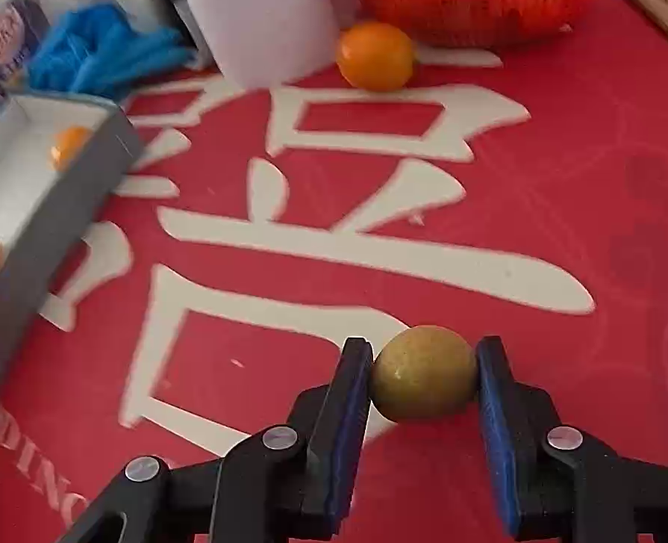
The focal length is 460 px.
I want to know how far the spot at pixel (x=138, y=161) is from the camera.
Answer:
24 cm.
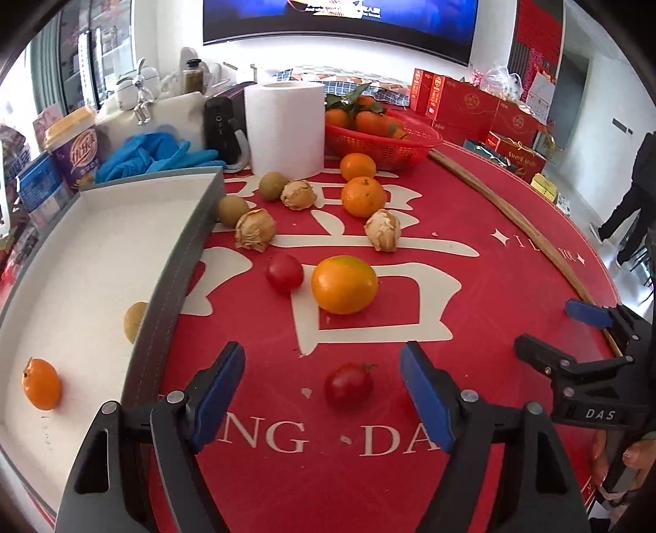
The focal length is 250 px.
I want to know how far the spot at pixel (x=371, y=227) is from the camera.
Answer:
17 cm.
